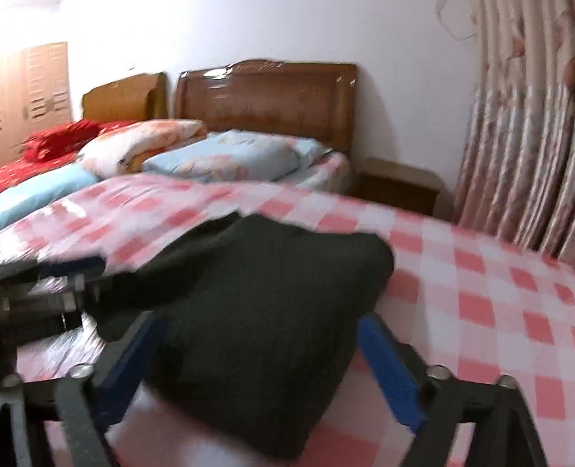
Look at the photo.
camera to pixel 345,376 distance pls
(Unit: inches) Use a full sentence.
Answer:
Pixel 345,376 sits 8.1 in from the camera.
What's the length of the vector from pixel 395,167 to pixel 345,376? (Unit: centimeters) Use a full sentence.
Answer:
A straight line from pixel 395,167 to pixel 345,376 would be 159.3 cm long.
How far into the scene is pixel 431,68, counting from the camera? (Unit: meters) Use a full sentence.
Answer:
The camera is separated from pixel 431,68 by 1.273 m.
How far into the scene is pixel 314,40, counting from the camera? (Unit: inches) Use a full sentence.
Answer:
Pixel 314,40 sits 59.1 in from the camera.
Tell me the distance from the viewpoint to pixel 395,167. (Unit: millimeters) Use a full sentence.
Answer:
In camera coordinates, pixel 395,167 has a depth of 1575 mm.
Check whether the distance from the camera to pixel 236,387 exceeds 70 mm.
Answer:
yes
